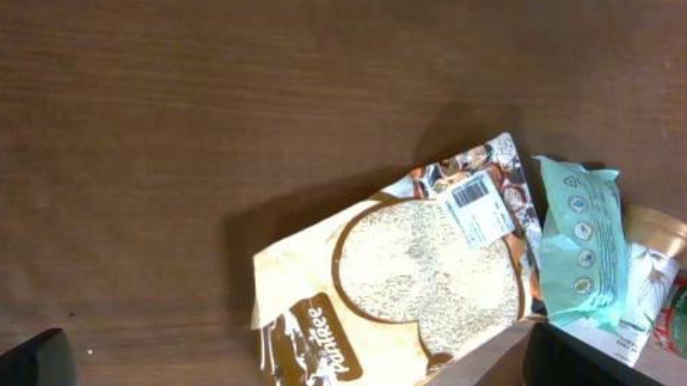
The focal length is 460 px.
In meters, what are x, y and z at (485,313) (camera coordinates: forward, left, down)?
(0.344, -0.103, 0.088)

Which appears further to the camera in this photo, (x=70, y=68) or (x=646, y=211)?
(x=646, y=211)

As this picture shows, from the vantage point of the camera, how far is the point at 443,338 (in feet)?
1.10

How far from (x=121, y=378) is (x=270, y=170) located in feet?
0.59

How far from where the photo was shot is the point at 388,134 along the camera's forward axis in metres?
0.34

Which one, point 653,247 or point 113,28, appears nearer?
point 113,28

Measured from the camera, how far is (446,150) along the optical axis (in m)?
0.35

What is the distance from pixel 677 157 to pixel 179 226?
1.329 feet

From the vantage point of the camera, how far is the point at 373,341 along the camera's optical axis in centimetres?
32.2

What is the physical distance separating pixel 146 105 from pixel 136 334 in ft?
0.52

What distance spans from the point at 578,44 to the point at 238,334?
0.34 m

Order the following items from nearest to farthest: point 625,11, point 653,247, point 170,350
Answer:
1. point 170,350
2. point 653,247
3. point 625,11

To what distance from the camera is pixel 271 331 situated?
0.989ft

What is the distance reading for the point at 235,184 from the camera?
0.32m

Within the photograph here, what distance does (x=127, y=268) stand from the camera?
30.1cm

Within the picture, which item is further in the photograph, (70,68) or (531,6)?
(531,6)

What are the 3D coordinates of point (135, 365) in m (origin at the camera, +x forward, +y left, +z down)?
(0.306, 0.145, 0.121)

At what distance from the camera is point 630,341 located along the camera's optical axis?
1.144ft

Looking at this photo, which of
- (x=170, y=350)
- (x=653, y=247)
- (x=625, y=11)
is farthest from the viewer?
(x=625, y=11)

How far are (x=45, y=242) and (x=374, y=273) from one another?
0.738ft

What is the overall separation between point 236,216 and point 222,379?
0.12 metres

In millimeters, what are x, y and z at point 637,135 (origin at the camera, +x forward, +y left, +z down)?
(391, -238, -47)

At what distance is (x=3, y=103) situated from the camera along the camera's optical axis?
0.907 ft
